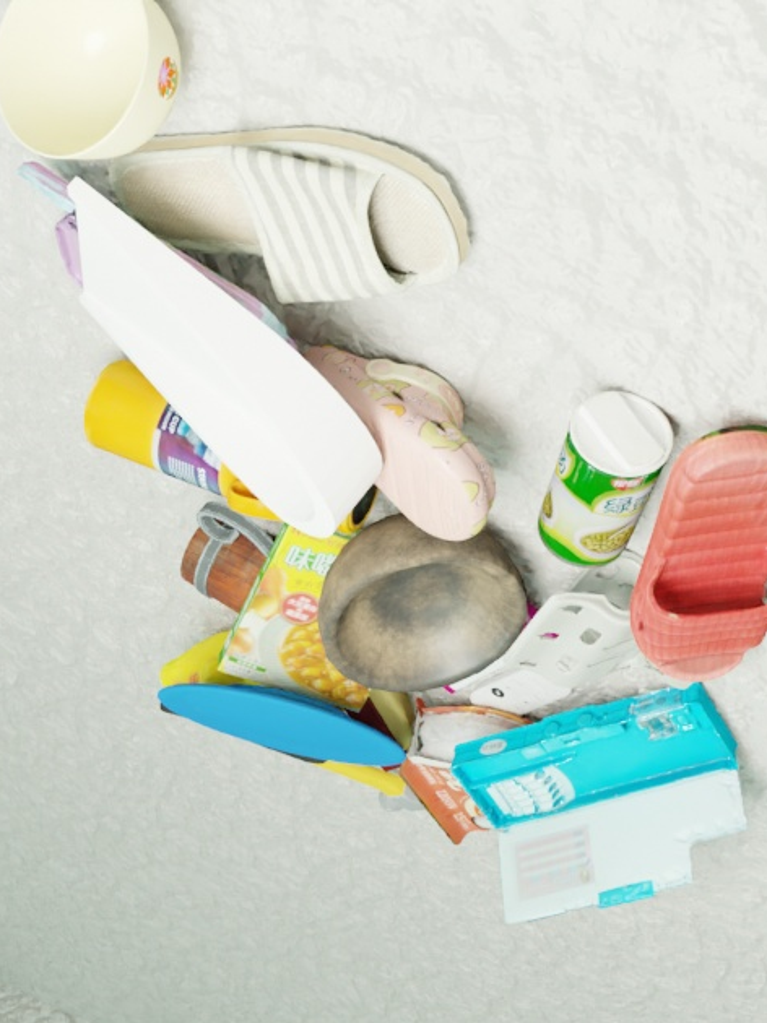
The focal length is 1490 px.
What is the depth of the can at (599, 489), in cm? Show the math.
Opposite edges: (640, 396), (560, 559)
Real span parallel to the image plane: about 12.2 cm
Span in the image = sqrt((640 - 560)^2 + (559 - 396)^2) = 182 px
Depth = focal length * real span / span in the image = 1490 * 12.2 / 182 = 99.9 cm
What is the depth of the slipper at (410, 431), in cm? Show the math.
Opposite edges: (348, 351), (454, 541)
Real span parallel to the image plane: about 15.2 cm
Span in the image = sqrt((454 - 348)^2 + (541 - 351)^2) = 218 px
Depth = focal length * real span / span in the image = 1490 * 15.2 / 218 = 103.9 cm
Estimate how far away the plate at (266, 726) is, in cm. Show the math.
Opposite edges: (160, 688), (401, 763)
Real span parallel to the image plane: about 22.2 cm
Span in the image = sqrt((401 - 160)^2 + (763 - 688)^2) = 252 px
Depth = focal length * real span / span in the image = 1490 * 22.2 / 252 = 131.3 cm
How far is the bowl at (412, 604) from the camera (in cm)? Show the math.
Opposite edges: (319, 604), (531, 604)
Real span parallel to the image plane: about 16.5 cm
Span in the image = 531 - 319 = 212 px
Depth = focal length * real span / span in the image = 1490 * 16.5 / 212 = 116.0 cm
